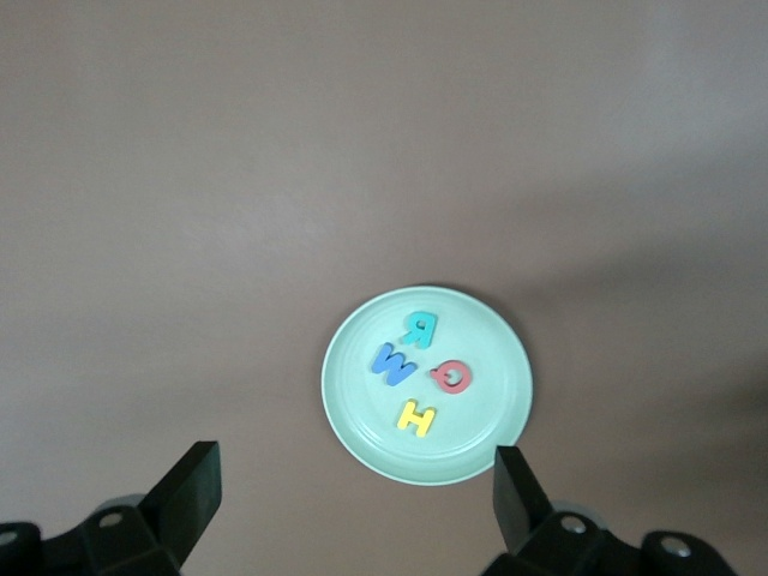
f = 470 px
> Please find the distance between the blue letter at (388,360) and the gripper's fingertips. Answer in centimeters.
Approx. 29.5 cm
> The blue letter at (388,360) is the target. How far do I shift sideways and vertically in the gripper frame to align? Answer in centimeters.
1.0 cm to the right and 3.0 cm down
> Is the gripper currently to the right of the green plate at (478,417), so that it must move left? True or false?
False
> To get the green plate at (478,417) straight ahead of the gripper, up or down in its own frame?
Down
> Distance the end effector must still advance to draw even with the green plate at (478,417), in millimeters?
Approx. 288 mm
